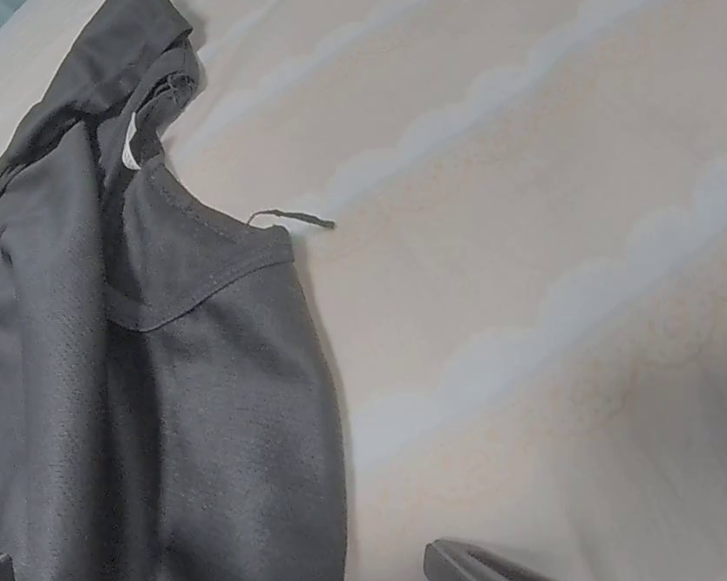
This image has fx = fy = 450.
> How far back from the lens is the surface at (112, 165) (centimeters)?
Approximately 19.1cm.
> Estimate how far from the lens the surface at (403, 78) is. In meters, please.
It's 0.163m away.
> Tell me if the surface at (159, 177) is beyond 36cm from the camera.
Nope.
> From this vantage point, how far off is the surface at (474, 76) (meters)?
The depth is 0.154m.
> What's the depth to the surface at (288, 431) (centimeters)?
It's roughly 11.0cm from the lens.
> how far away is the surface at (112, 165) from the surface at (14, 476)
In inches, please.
The distance is about 5.9in.
